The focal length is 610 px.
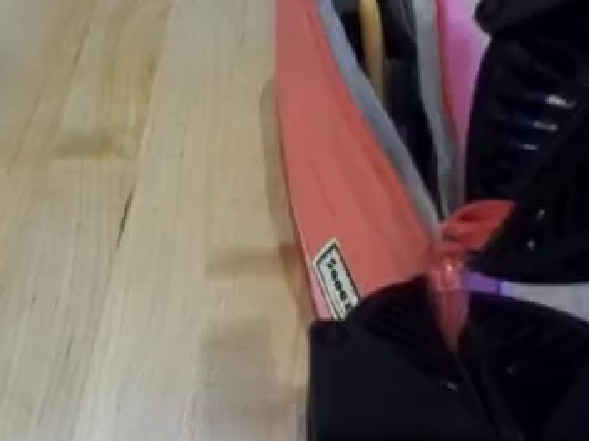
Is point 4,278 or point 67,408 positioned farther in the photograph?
point 4,278

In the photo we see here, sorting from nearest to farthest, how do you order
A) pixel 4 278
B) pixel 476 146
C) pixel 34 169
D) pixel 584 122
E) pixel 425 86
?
pixel 584 122 < pixel 476 146 < pixel 425 86 < pixel 4 278 < pixel 34 169

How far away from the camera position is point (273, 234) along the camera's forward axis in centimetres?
30.1

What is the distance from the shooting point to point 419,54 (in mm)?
243

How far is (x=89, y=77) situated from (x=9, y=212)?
0.299 feet

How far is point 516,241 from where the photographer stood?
0.172 metres

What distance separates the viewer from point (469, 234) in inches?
7.23

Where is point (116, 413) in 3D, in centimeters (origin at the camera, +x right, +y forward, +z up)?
(-7.8, 26.2, -8.4)

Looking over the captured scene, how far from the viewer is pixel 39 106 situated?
0.341 m

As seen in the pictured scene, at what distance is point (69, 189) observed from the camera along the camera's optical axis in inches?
12.42

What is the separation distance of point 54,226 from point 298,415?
15.3 cm

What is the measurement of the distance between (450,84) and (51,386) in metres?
0.211

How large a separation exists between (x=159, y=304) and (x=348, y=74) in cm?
13.9

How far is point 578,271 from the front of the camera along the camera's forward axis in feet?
0.456

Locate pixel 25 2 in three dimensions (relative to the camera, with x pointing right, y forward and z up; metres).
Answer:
(-0.162, 0.378, 0.131)

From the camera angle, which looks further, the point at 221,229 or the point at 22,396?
the point at 221,229

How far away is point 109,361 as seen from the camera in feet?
0.895

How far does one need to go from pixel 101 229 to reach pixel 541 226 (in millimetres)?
222

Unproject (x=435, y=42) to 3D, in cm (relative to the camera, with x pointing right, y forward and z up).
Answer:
(5.5, 24.1, 6.9)

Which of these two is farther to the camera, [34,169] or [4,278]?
[34,169]

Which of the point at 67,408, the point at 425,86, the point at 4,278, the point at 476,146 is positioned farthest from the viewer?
the point at 4,278

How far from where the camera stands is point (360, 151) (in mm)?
216

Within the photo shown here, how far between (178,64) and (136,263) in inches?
4.89
